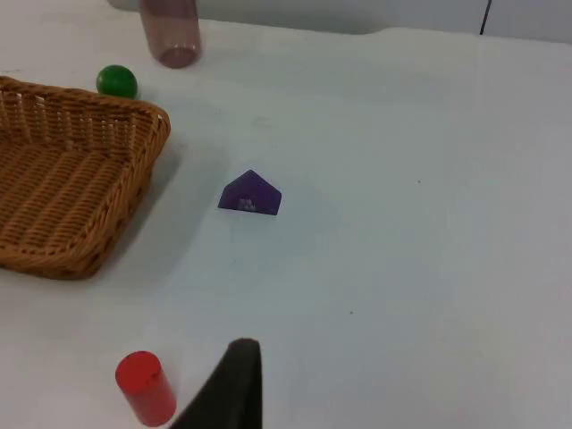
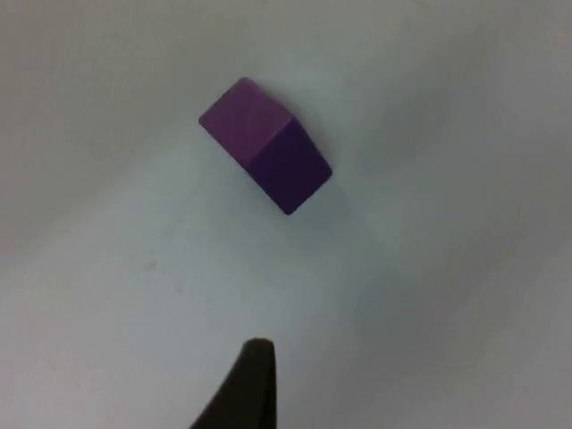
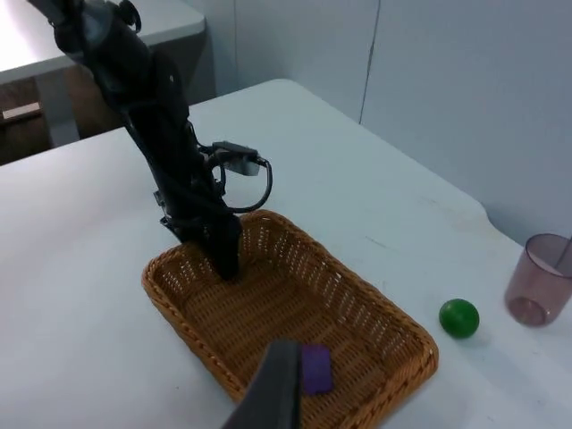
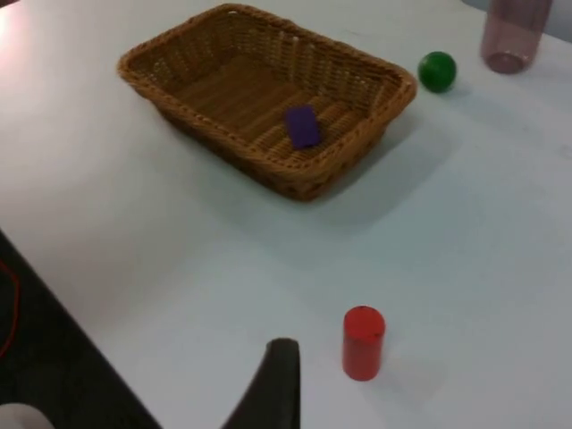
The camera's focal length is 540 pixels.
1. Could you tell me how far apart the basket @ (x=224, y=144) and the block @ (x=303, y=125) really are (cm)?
around 10.2 cm
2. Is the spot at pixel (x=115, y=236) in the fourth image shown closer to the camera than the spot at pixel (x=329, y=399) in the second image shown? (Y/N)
N
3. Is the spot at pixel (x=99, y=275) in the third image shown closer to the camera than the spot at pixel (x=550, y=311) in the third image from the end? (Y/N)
N
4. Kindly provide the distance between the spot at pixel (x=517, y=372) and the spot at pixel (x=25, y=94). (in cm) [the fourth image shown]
around 62.8 cm
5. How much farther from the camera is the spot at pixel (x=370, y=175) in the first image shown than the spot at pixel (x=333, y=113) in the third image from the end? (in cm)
30.8 cm
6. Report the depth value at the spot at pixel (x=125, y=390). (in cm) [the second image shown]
around 23.8 cm
